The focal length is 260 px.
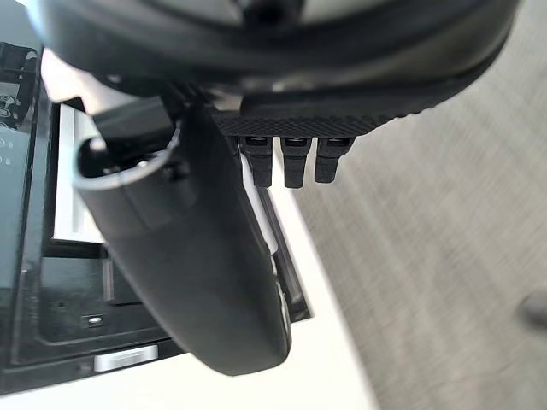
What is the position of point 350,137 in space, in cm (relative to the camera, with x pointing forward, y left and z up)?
(9.2, -2.7, 2.6)

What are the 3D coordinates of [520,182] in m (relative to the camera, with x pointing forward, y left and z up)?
(0.491, -0.474, 0.050)

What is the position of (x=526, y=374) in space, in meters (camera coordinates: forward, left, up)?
(0.436, -0.443, -0.294)

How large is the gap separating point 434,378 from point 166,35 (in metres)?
0.703

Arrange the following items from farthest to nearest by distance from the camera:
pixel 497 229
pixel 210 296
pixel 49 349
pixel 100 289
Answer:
pixel 497 229 → pixel 100 289 → pixel 49 349 → pixel 210 296

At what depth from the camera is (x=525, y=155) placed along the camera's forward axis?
49.3cm

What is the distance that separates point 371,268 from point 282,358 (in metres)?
0.601

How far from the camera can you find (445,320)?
0.527 metres

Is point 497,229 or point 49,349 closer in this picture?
point 49,349

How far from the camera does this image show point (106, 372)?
257mm

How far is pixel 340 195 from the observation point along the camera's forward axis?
726 mm

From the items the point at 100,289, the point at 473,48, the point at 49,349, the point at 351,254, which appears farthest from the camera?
the point at 351,254

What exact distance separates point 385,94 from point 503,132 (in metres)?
0.658

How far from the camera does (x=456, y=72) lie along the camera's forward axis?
49 millimetres

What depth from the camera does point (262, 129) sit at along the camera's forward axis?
80mm

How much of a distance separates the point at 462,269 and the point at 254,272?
23.77 inches

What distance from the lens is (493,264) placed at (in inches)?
19.52

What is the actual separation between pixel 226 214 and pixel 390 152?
68.8cm

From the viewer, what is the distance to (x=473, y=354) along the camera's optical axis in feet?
1.605

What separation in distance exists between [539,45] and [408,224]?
45.0cm

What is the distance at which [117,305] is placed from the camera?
302 millimetres

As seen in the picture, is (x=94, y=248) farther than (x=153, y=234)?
Yes
